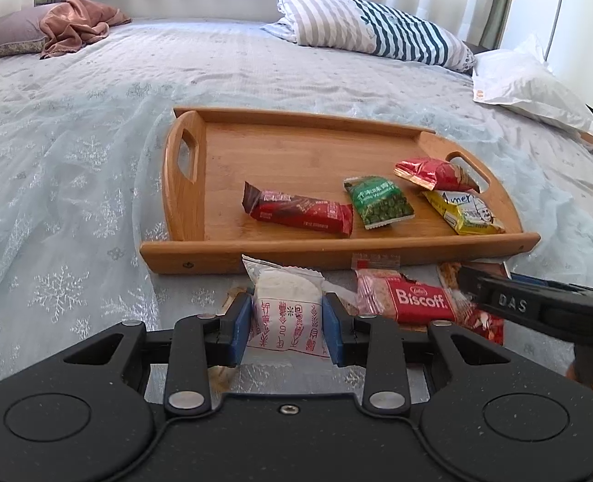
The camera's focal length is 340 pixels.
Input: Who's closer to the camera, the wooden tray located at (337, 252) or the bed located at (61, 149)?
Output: the wooden tray
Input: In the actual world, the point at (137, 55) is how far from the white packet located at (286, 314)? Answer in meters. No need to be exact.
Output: about 0.81 meters
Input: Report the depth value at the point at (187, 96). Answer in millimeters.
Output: about 445 millimeters
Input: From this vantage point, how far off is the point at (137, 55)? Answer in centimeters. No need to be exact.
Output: about 68 centimeters
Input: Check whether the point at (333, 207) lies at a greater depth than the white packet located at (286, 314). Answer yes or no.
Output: yes
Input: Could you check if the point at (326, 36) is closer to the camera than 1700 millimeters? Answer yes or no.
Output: yes
